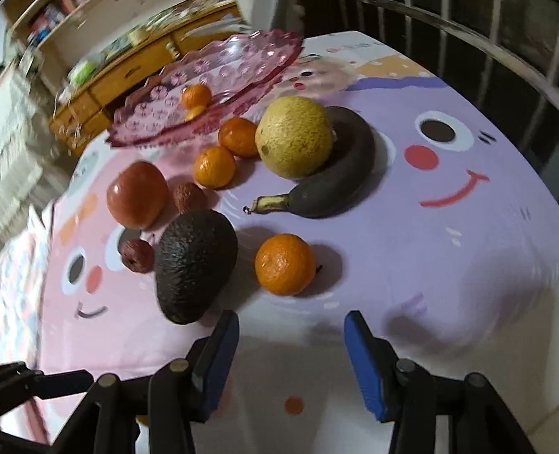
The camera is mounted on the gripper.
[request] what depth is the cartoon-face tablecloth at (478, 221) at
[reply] 15.8cm.
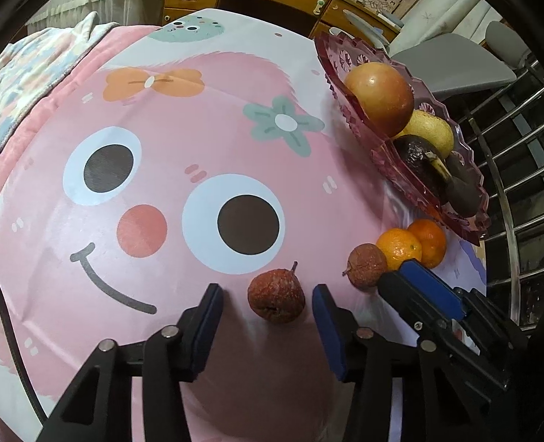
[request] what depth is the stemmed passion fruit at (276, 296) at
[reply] 10.9cm.
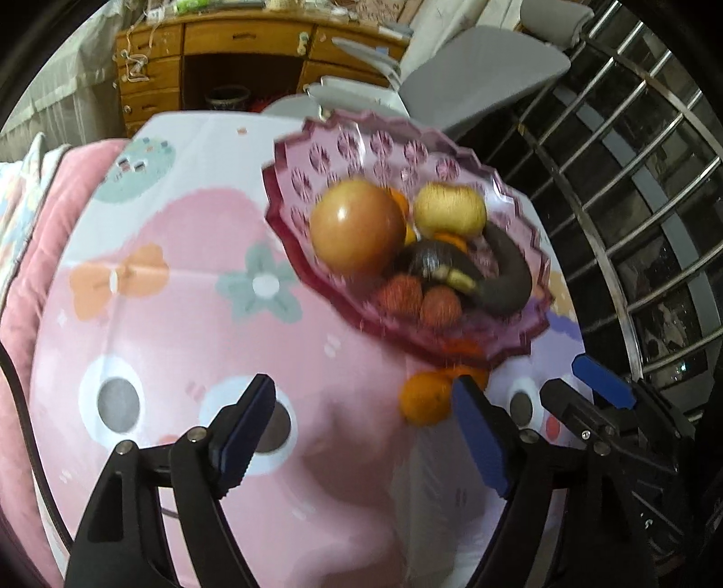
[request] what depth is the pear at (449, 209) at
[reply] 22.7cm.
